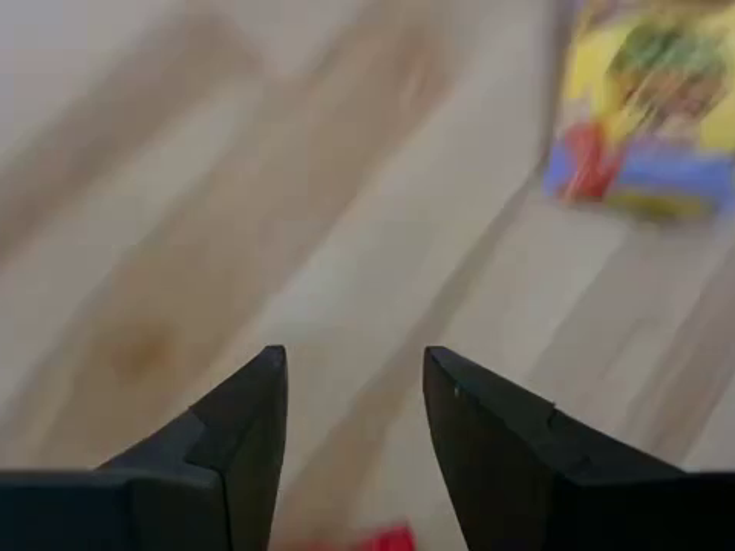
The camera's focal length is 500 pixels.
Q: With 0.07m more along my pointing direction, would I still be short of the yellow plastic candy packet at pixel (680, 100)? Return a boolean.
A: True
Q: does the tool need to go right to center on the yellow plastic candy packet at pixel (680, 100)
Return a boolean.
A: True
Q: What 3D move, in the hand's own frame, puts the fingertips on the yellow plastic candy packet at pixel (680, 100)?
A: 0.123m right, 0.056m up, 0.094m forward
